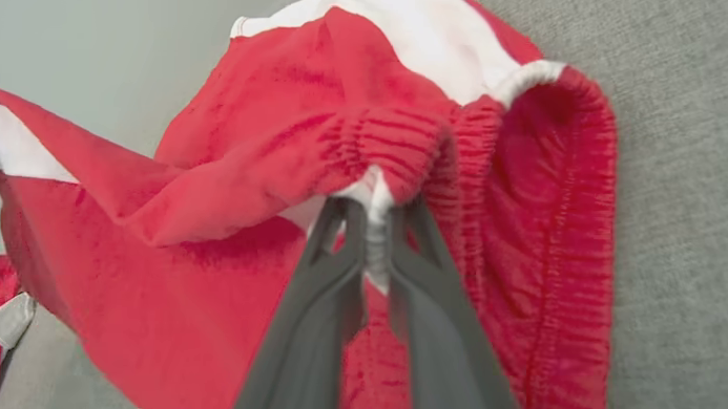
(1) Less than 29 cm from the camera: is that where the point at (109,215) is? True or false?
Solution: true
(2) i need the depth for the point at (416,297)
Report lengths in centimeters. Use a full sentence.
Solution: The point at (416,297) is at a depth of 7.5 cm.
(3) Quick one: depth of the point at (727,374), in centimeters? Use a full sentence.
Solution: The point at (727,374) sits 11.1 cm from the camera.
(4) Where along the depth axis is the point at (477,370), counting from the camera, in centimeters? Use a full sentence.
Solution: The camera is separated from the point at (477,370) by 6.4 cm.
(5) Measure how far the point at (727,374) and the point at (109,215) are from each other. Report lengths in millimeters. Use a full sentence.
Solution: Measured point to point, the point at (727,374) and the point at (109,215) are 198 mm apart.
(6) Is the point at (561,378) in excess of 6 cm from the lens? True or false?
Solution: true
